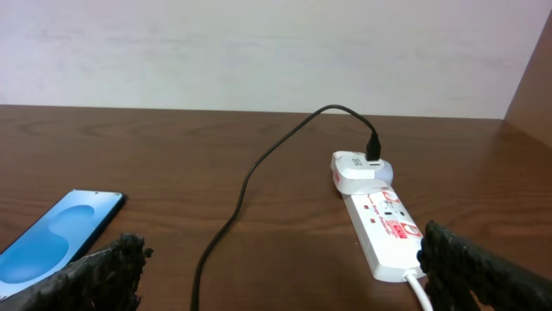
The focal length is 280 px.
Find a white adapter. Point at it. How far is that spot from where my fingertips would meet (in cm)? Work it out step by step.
Where the fingertips would meet: at (272, 257), depth ≈ 9.5 cm
White adapter: at (388, 232), depth ≈ 29.4 cm
Forward = object depth - fingertip depth = 29.4 - 9.5 = 19.9 cm
Right of the fingertips ≈ 12.2 cm
Down from the fingertips ≈ 4.8 cm
Total distance = √(forward² + right² + down²) = √(19.9² + 12.2² + 4.8²) = 23.8 cm
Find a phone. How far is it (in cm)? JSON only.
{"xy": [58, 238], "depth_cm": 28.8}
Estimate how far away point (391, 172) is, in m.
0.345
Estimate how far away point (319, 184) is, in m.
0.403
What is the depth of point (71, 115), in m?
0.565
